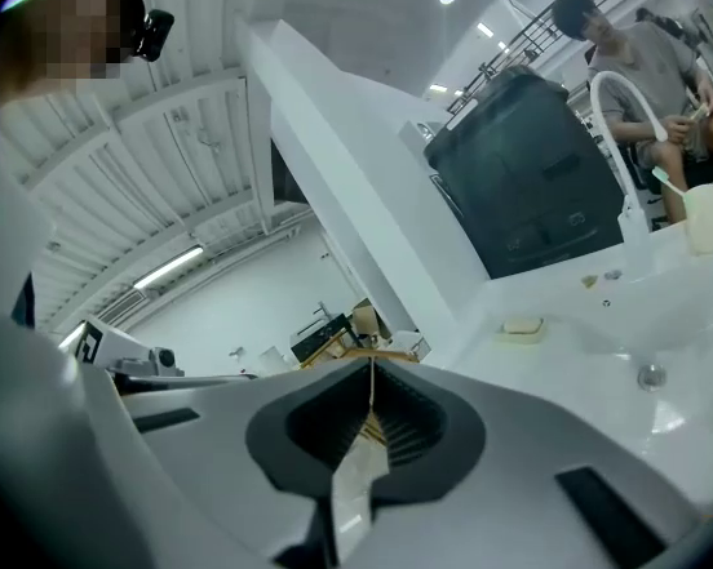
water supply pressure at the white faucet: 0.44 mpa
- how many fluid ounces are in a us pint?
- 16 fluid ounces
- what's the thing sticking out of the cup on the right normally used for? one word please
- brushing
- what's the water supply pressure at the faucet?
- the water supply pressure at the faucet is 0.44 mpa.
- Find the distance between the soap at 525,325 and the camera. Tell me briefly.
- Looking through the camera, the soap at 525,325 is about 0.3 m away.
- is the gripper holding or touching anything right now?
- nothing that i can see
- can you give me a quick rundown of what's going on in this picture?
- it's a tilted wide-angle view over a white sink with a curved faucet, a bar of soap on a dish and a cup with a toothbrush in it. behind the sink there's a big dark bin and a person in a cap sitting down. the room is bright, with a white beamed ceiling and some clutter in the background.
